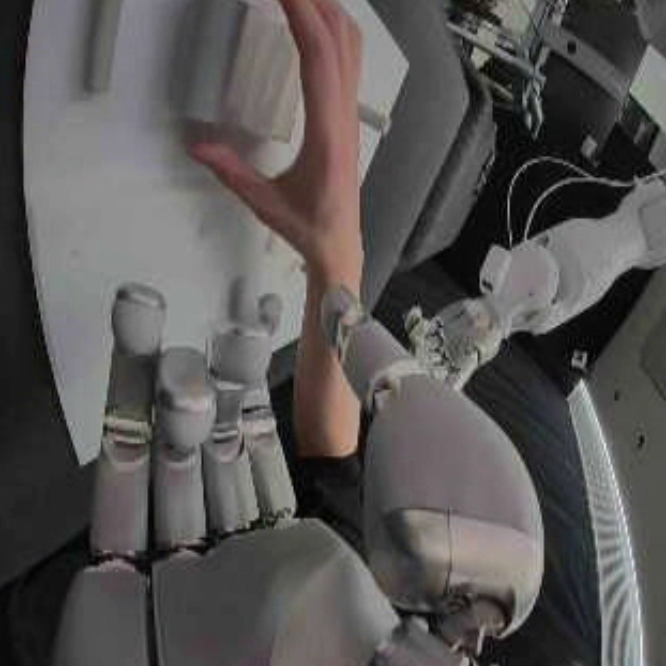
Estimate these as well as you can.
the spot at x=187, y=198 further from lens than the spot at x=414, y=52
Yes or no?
No.

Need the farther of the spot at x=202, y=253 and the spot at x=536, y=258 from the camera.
The spot at x=536, y=258.

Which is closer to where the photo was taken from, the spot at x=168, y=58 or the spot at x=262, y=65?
The spot at x=168, y=58.

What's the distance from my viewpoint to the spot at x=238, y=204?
9.2 in.

